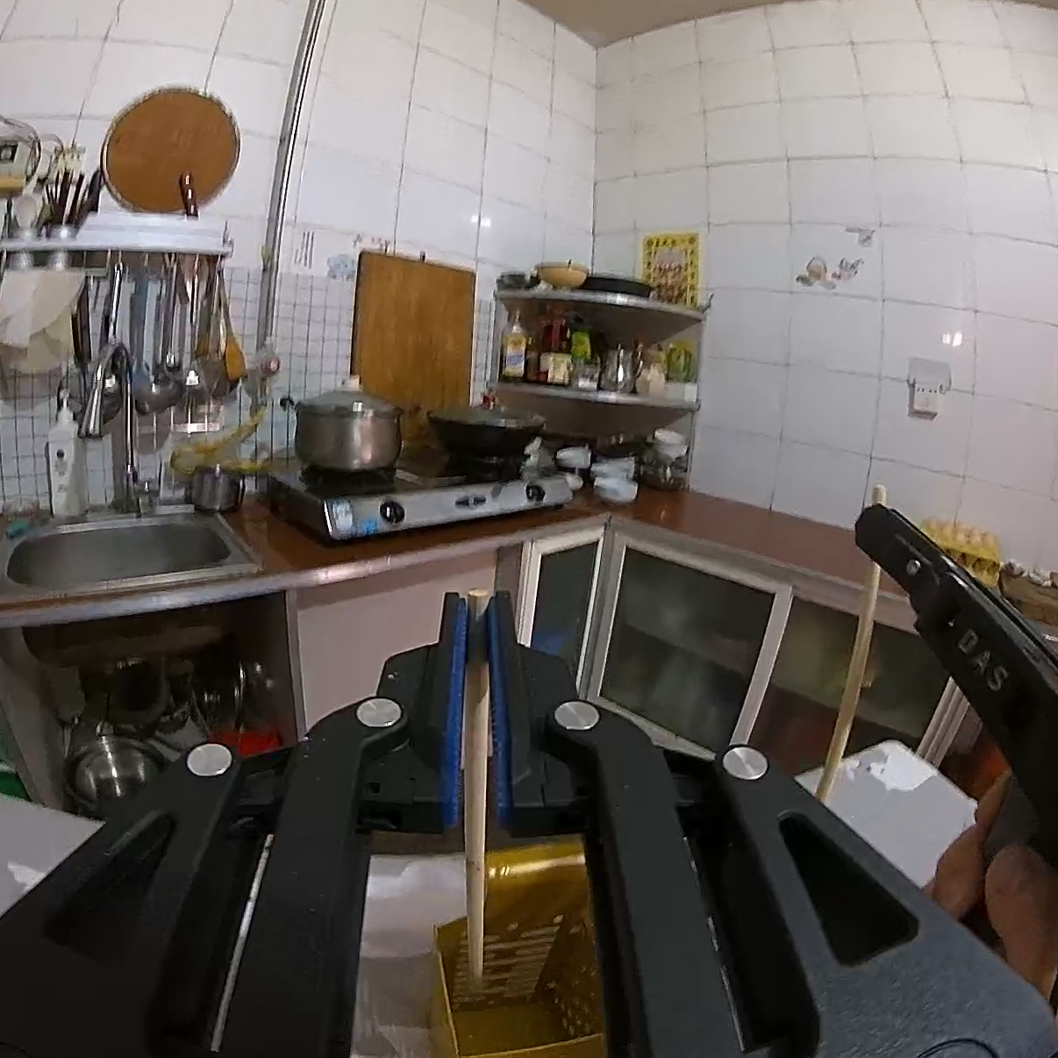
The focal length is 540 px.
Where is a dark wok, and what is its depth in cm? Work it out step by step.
Location: (482, 434)
Endpoints: (433, 429), (538, 436)
Span in the image = sqrt((538 - 433)^2 + (436 - 429)^2) = 105 px
Real span: about 27.3 cm
Depth = focal length * real span / span in the image = 540 * 27.3 / 105 = 140.4 cm
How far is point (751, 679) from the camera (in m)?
1.16
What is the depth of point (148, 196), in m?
1.02
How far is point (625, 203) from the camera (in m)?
1.97
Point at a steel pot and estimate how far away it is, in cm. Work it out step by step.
Location: (346, 430)
Endpoints: (294, 445), (401, 414)
Span in the image = sqrt((401 - 294)^2 + (445 - 414)^2) = 111 px
Real span: about 25.1 cm
Depth = focal length * real span / span in the image = 540 * 25.1 / 111 = 122.1 cm
